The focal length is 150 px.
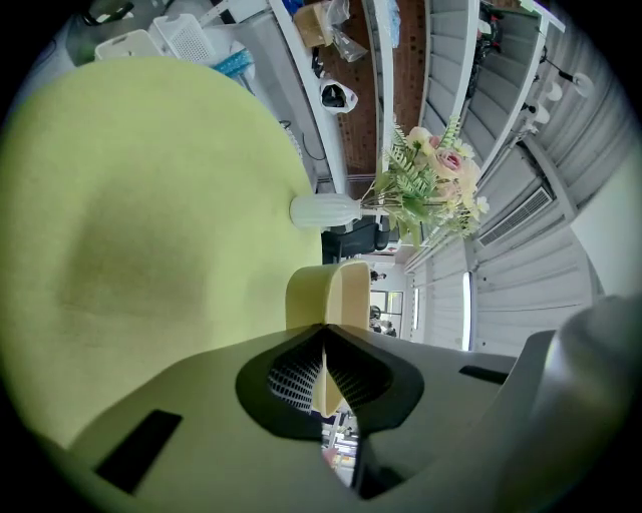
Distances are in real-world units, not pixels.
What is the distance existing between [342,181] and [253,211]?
5.441 ft

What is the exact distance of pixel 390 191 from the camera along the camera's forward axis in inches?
8.52

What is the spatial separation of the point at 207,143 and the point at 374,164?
226.9 centimetres

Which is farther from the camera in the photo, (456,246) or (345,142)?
(456,246)

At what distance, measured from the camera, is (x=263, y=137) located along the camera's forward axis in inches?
7.48

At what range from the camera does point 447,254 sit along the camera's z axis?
3226mm

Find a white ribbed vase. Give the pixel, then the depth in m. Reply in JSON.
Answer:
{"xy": [324, 210], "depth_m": 0.266}

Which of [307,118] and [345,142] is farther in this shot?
[345,142]

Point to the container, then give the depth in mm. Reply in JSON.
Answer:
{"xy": [326, 296], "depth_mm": 114}

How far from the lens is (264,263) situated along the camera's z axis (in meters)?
0.22

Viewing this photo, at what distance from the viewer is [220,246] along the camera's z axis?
0.15 m

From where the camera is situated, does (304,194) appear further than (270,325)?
Yes

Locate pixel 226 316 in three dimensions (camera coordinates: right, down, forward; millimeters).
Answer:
(-112, 73, 154)

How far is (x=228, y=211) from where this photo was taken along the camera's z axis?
0.15 metres

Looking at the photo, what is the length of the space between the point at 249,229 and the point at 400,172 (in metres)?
0.21

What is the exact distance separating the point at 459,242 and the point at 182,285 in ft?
13.34

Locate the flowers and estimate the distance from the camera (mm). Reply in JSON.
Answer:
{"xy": [426, 184], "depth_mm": 153}

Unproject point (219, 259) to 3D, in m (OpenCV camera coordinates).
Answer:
(-0.111, 0.005, 0.146)

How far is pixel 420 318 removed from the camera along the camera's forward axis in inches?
158.03

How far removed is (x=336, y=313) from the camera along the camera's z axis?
0.19 meters
